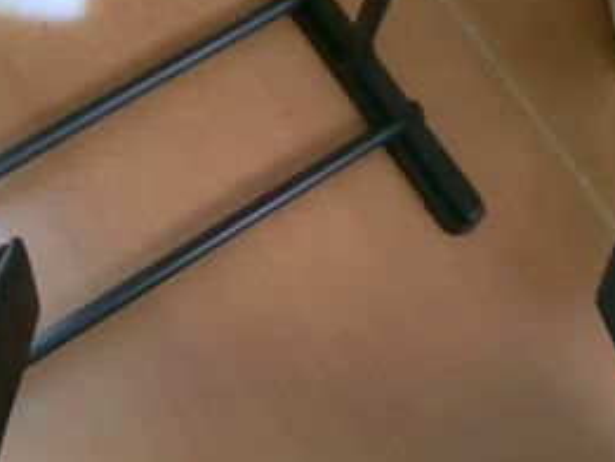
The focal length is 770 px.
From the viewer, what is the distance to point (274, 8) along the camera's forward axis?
77.8 cm

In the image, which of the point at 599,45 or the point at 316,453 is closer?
the point at 316,453

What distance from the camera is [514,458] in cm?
70.9

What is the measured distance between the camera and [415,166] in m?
0.754

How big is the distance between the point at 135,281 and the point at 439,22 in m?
0.410

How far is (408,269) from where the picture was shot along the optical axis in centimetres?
74.7

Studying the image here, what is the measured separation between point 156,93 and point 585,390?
1.644 ft

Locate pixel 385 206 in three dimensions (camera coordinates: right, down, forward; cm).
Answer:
(7.3, -2.3, 76.2)

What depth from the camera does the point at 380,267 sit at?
0.744 metres

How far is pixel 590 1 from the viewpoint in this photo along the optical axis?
0.853 metres

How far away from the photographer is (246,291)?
723 millimetres

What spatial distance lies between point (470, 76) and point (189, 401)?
0.429 meters

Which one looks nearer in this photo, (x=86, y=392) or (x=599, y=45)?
(x=86, y=392)

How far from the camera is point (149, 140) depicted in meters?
0.754

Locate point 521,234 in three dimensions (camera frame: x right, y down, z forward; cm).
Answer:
(20.7, 0.4, 77.0)

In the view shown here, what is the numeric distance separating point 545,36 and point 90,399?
584mm

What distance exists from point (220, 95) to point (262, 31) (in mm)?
82

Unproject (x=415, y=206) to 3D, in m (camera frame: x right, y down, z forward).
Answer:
(0.103, -0.023, 0.765)

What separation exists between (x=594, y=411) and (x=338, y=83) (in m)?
0.402

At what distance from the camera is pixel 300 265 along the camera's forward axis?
736 millimetres
